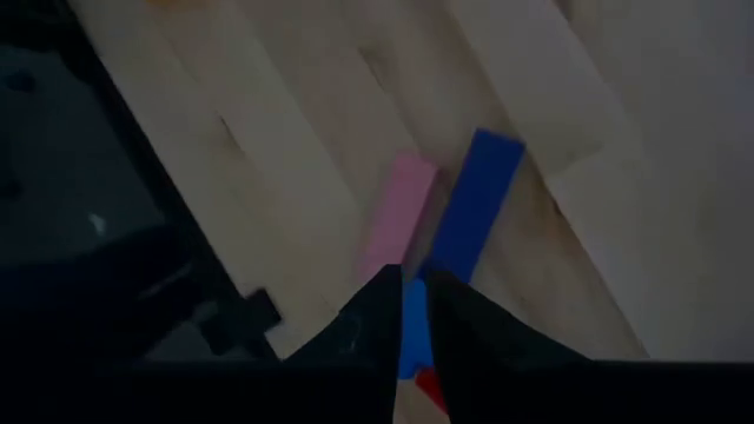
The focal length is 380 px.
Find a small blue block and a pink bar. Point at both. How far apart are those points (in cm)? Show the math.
Small blue block: pixel (411, 317), depth ≈ 19.2 cm
Pink bar: pixel (396, 220), depth ≈ 20.3 cm
Offset in the image plane ≈ 4.9 cm
Depth offset = 20.3 − 19.2 = 1.1 cm
Total distance = √(offset in the image plane² + depth offset²) = √(4.9² + 1.1²) = 5.0 cm
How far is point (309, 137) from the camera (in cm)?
22.4
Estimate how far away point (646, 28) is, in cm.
17.4
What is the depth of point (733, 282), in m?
0.179
